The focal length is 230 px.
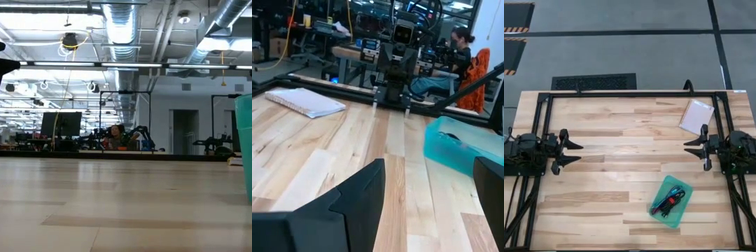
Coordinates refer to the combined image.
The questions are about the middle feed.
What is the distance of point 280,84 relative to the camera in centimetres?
76.3

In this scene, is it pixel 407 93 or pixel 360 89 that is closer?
pixel 407 93

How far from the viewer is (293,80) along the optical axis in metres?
0.796

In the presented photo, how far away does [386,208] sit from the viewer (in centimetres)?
33.4

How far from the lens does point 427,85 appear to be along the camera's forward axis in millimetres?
2550

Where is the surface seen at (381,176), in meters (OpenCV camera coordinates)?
(0.002, 0.021, 0.094)

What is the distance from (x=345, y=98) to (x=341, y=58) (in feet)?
4.742

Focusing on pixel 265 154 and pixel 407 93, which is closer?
pixel 265 154

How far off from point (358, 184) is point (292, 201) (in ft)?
0.921

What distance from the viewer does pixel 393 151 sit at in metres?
0.494

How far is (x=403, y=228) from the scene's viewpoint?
0.995ft

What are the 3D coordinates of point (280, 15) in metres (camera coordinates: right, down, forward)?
(-1.686, -1.942, 4.238)

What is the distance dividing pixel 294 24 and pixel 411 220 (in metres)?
4.457

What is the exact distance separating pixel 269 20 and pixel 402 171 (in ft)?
15.601

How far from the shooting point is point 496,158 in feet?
1.328

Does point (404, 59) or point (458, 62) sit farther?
point (458, 62)

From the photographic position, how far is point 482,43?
3969 mm
